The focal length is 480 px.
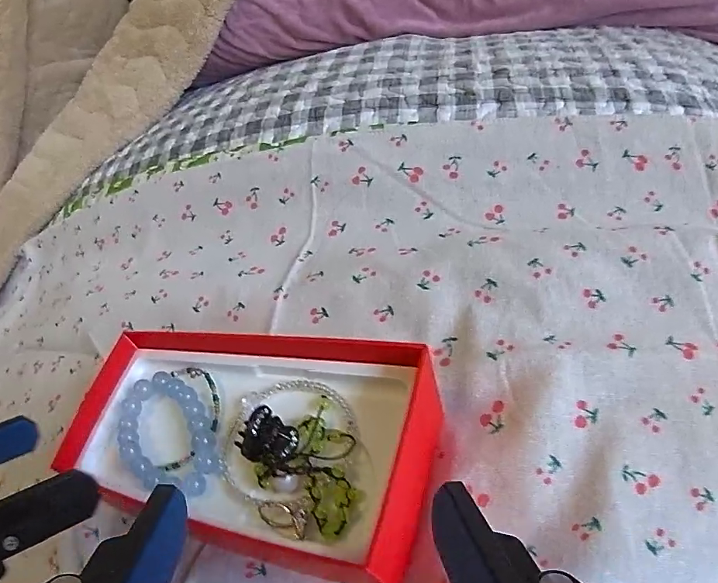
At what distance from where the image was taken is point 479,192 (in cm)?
31.3

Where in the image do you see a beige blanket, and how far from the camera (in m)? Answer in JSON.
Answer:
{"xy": [61, 57], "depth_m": 0.656}

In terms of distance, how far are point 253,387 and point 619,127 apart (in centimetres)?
29.0

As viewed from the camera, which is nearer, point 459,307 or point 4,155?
point 459,307

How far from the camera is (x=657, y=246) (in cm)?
23.0

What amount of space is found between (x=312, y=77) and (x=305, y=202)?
0.584 ft

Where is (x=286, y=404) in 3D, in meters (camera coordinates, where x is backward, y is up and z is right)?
(-0.213, -0.051, -0.033)

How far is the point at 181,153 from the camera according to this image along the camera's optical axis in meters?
0.438

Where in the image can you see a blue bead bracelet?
[143,453]

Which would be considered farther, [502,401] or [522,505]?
[502,401]

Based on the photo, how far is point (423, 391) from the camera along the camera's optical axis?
18.5cm

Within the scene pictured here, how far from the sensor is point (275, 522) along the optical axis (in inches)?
6.74

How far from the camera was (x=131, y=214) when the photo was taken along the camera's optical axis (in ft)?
1.366

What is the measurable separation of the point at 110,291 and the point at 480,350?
29.3 cm

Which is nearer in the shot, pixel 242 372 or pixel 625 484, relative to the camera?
pixel 625 484

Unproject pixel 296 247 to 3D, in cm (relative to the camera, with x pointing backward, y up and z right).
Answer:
(-34.0, 3.2, -4.4)

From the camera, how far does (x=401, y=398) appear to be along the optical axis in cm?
19.5

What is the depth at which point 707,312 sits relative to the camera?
205 mm

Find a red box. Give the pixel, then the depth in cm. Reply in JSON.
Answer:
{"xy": [406, 437], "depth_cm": 16.3}

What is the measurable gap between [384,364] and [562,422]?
8.6 centimetres
